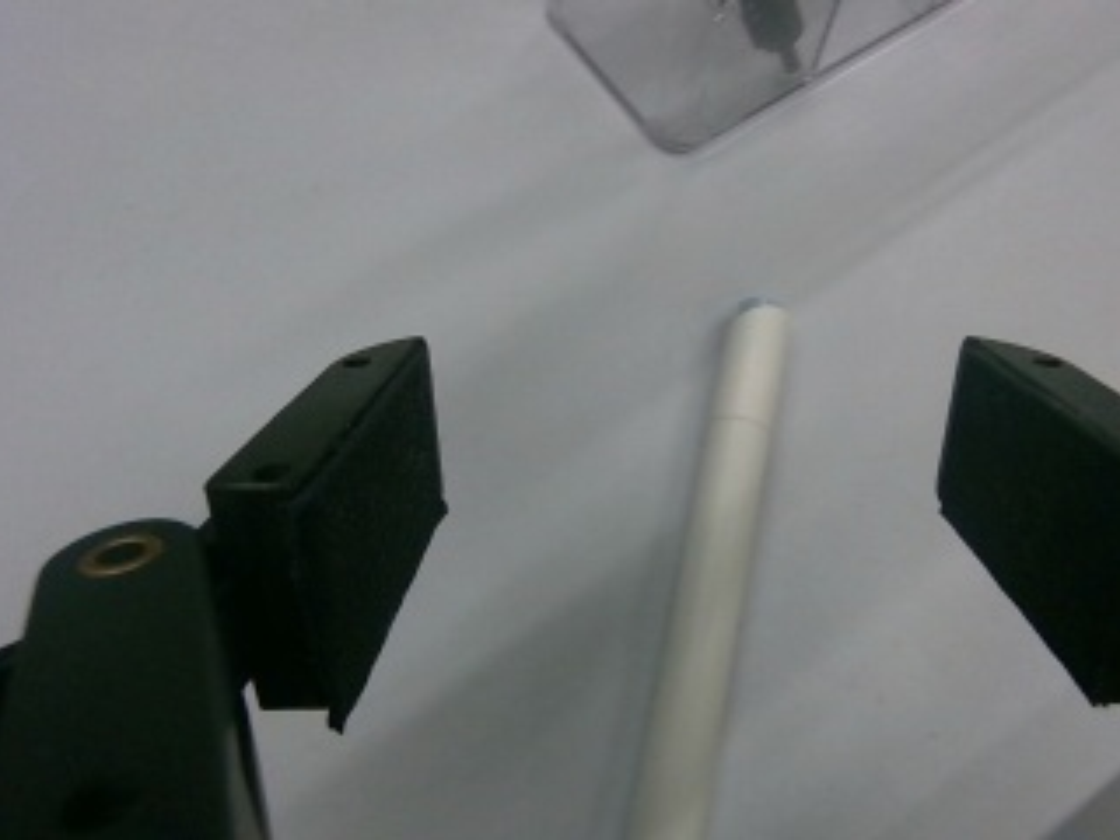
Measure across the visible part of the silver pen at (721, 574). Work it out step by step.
Actual size ≈ 1.3 cm
Edge pixels: (680, 567), (745, 579)
Size in pixels = √((745 − 680)² + (579 − 567)²) = 66 px
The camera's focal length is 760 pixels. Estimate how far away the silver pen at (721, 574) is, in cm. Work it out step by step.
Depth = focal length × actual size / size in pixels = 760 × 1.3 / 66 = 15.0 cm
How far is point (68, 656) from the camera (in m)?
0.057
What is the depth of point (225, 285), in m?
0.168
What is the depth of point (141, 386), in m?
0.159
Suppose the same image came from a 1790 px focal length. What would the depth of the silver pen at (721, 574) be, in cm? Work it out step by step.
Depth = focal length × actual size / size in pixels = 1790 × 1.3 / 66 = 35.3 cm
